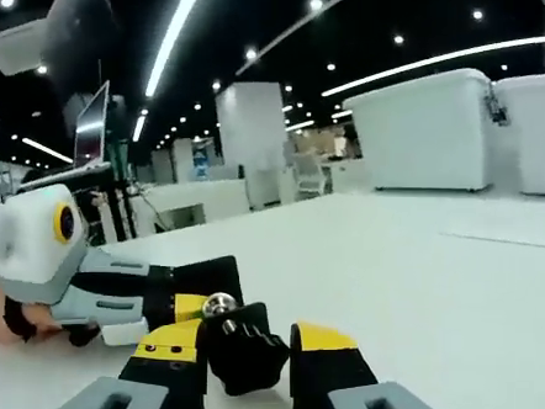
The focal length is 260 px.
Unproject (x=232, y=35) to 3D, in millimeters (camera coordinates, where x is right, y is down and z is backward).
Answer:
(-538, -2468, -3169)

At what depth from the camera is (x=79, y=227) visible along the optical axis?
0.16 m

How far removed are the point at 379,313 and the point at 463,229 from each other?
239 mm

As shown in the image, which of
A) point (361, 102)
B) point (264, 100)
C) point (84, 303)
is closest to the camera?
point (84, 303)

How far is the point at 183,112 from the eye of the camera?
4840 millimetres

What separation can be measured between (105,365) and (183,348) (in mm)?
118

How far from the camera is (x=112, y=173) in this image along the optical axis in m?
0.61

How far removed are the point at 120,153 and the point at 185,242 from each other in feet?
4.15

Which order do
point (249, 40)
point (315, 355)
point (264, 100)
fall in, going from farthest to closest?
point (264, 100)
point (249, 40)
point (315, 355)

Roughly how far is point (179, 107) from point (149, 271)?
535.5 centimetres

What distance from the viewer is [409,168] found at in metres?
0.62

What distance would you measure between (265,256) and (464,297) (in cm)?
24.6

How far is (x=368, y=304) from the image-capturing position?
7.53 inches

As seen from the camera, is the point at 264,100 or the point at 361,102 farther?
the point at 264,100

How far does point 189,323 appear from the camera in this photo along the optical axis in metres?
0.10

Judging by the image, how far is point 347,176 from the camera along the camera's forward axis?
2778mm

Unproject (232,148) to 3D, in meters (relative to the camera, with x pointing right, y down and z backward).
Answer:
(-0.729, -1.033, -4.665)

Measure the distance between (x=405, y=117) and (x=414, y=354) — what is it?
23.74 inches

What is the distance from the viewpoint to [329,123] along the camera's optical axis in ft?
15.88

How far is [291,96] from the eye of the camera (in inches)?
194.88

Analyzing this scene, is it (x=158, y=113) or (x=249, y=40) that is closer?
(x=249, y=40)

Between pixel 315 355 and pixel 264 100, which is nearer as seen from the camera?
pixel 315 355

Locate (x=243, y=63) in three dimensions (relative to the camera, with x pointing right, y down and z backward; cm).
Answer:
(-46.5, -244.8, -401.5)
